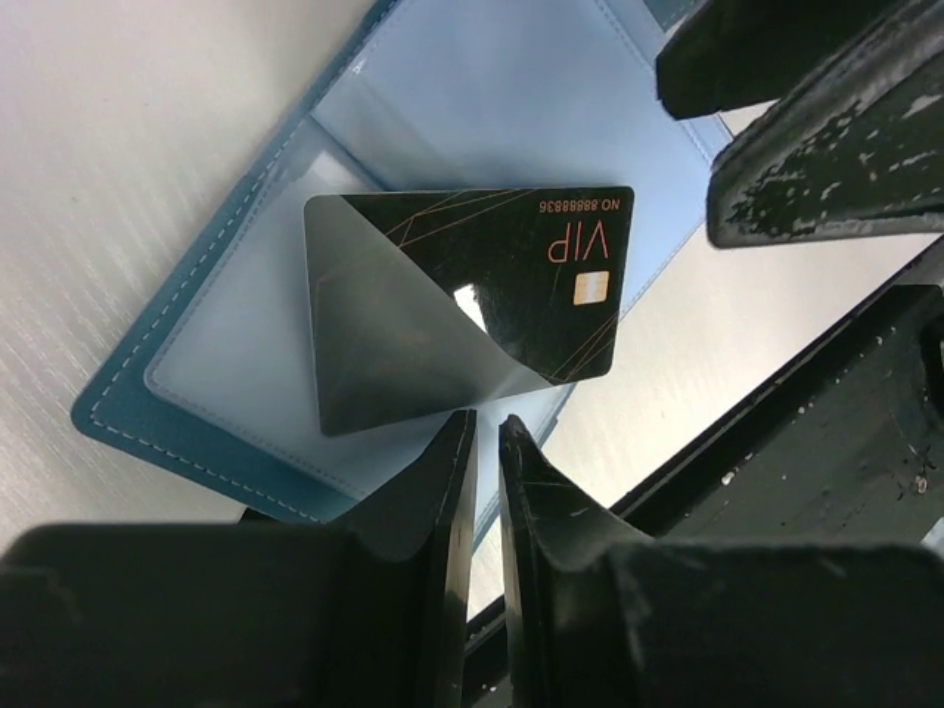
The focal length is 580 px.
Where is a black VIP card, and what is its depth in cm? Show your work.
Pixel: (457, 298)
Opposite edges: (467, 190), (478, 402)
Size in the image = √((478 - 467)² + (402 - 190)²) = 212 px
Real size ≈ 5.3 cm
Distance from the camera = focal length × real size / size in the image = 580 × 5.3 / 212 = 14.5 cm
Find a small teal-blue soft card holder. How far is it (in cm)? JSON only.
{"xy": [450, 95], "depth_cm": 13.7}
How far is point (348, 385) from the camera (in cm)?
13.1
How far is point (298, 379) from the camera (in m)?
0.13
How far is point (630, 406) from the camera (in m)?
0.19
